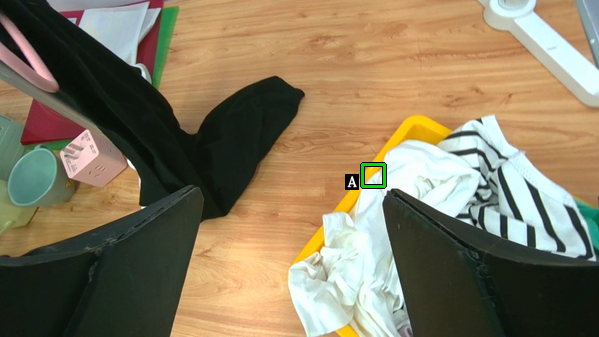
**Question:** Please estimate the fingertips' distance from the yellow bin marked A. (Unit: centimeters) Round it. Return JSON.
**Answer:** {"estimate_cm": 22}

